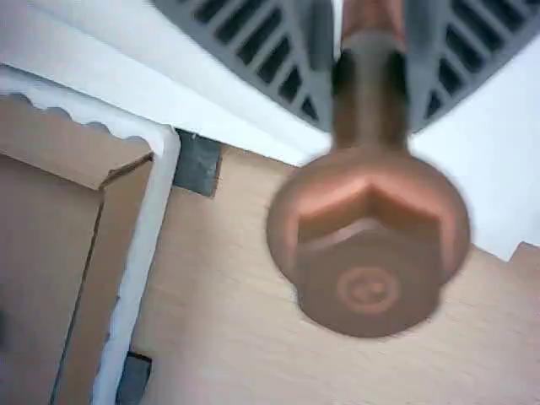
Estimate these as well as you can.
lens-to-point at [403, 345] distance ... 24.9 centimetres.
